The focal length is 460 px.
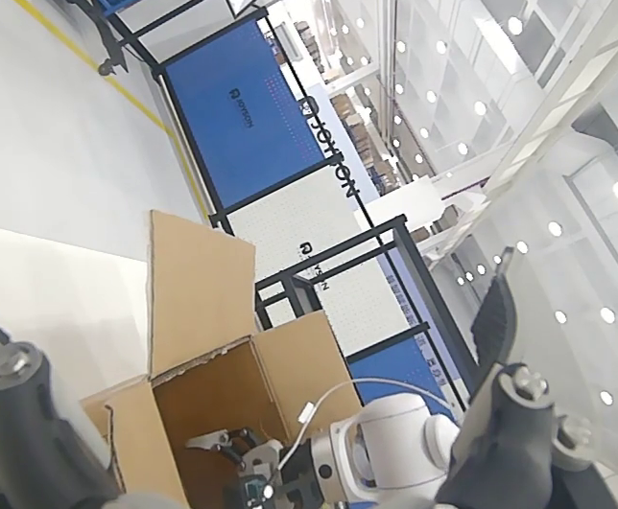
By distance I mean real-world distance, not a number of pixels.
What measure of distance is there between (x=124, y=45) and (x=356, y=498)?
12.111 feet

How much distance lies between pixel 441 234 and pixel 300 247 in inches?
148.68

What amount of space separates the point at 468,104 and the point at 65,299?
23.314 feet

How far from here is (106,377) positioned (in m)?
0.527

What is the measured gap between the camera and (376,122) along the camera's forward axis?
22.046ft

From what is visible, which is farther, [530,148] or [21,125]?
[530,148]

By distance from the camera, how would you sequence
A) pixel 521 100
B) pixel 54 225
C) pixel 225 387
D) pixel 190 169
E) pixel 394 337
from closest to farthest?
1. pixel 225 387
2. pixel 54 225
3. pixel 394 337
4. pixel 190 169
5. pixel 521 100

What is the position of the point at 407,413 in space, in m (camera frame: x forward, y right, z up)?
(0.490, 0.102, -0.165)

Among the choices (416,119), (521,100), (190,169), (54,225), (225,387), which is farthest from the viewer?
(416,119)

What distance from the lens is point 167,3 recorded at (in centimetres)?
337.2

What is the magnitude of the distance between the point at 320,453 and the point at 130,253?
1869mm

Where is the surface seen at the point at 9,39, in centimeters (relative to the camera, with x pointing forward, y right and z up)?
(182.5, -129.4, 92.7)

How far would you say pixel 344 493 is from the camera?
488mm

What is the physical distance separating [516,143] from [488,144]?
770 millimetres

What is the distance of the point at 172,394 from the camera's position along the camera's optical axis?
23.81 inches

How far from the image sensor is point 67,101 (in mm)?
2132

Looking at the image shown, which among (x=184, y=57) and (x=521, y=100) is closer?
(x=184, y=57)

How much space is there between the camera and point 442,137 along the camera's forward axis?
7.036 metres

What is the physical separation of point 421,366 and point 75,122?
261.4 cm

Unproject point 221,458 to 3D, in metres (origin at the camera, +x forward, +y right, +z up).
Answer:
(0.533, -0.101, -0.236)

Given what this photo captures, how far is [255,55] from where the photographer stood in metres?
4.027

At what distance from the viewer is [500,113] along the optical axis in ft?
20.935

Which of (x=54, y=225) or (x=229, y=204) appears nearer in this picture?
(x=54, y=225)
